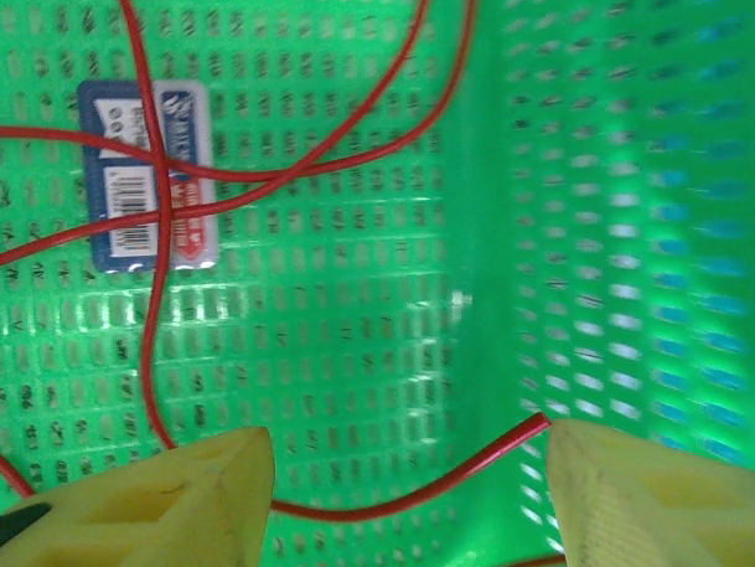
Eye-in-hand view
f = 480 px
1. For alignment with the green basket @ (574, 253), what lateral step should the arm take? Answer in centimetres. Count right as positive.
4.4
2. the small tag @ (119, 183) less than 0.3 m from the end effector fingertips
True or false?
True
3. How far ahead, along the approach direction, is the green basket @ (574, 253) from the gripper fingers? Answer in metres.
0.047
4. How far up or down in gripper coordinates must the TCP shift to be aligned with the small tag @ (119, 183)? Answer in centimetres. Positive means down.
-3.4
